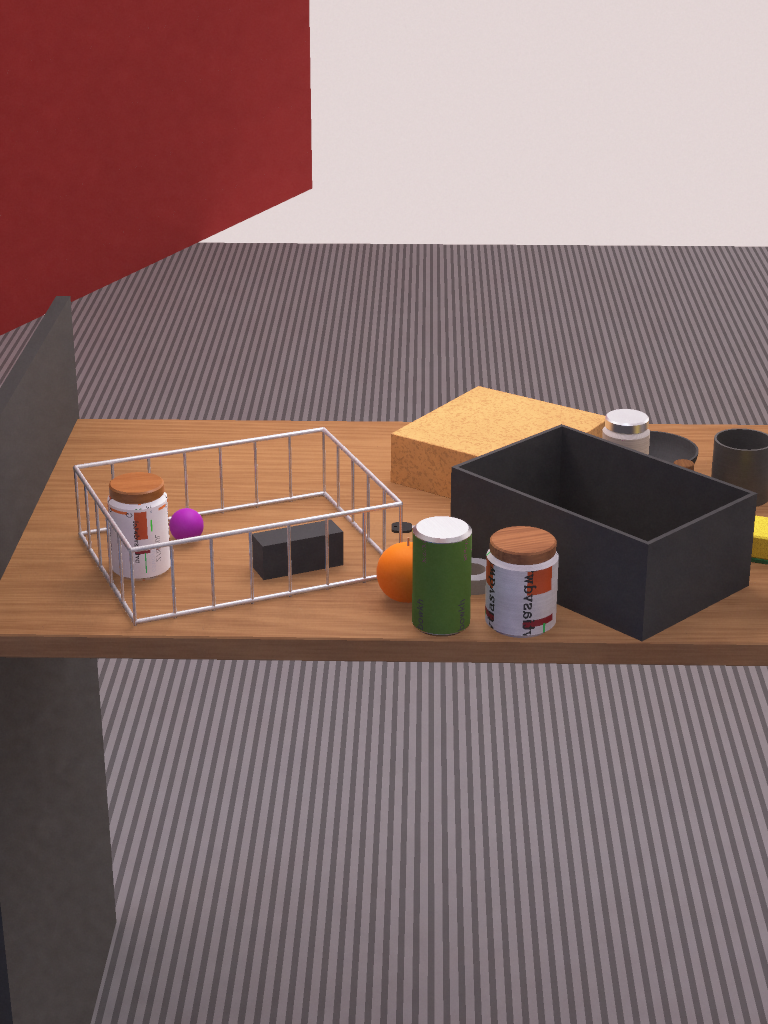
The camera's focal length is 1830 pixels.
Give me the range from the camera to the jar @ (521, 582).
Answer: 2.02 m
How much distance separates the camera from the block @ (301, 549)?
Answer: 2.19 m
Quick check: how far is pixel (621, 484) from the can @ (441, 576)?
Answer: 0.35 m
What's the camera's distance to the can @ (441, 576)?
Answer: 2.02 m
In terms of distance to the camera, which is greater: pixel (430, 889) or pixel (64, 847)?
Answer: Pixel (430, 889)
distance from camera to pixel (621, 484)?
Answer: 2.27 m
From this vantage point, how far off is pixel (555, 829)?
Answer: 3.29 m
